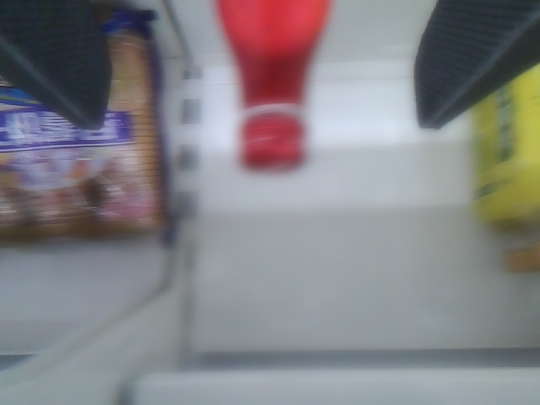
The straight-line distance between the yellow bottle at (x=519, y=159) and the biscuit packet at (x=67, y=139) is 0.34 m.
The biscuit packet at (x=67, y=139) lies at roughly 0.36 m from the camera.
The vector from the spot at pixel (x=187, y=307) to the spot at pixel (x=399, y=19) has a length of 0.32 m.
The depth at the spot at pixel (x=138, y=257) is 0.43 m.
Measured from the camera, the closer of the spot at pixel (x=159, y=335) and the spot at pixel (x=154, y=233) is the spot at pixel (x=159, y=335).
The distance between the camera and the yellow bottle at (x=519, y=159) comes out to 0.34 m.
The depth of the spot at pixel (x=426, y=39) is 0.11 m.
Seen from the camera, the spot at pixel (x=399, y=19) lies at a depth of 0.41 m.
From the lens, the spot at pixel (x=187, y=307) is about 0.42 m away.
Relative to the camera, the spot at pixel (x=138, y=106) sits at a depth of 0.38 m.
